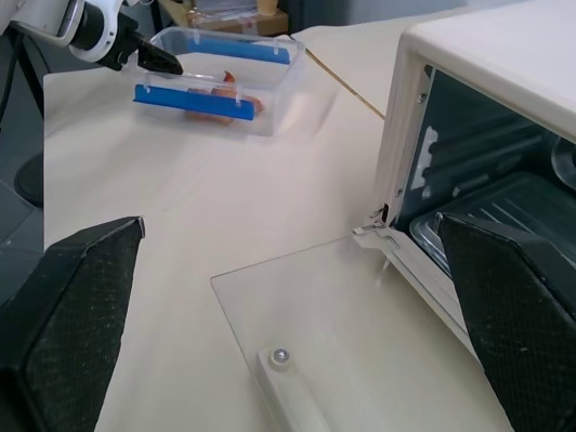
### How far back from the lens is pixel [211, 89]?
46.0 centimeters

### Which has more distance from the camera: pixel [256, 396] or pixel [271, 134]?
Pixel [271, 134]

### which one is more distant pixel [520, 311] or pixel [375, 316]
Pixel [375, 316]

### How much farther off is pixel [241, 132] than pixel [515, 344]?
41.4 centimeters

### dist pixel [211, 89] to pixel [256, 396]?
32.0 centimeters

